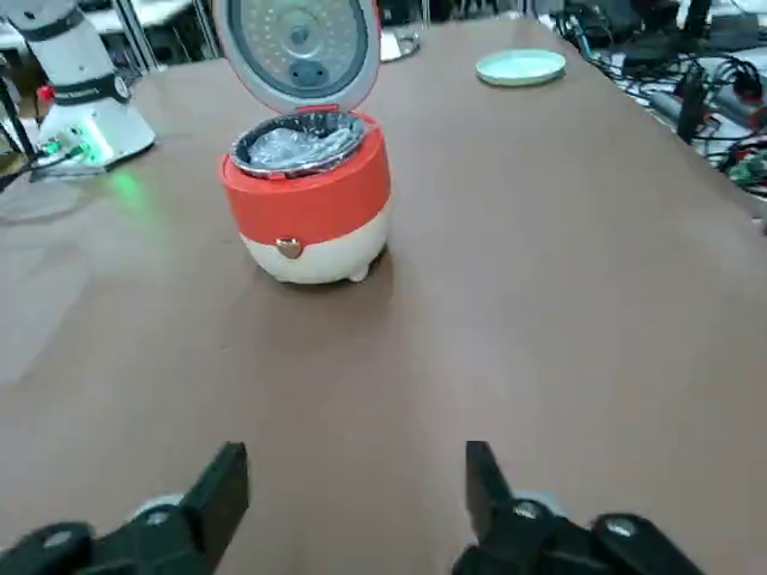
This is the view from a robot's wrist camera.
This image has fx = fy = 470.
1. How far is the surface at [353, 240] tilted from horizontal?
84 deg.
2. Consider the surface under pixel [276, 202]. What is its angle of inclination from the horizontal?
87 deg.
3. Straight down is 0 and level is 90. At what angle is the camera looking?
50 deg.
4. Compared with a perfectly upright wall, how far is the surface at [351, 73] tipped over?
33 deg.
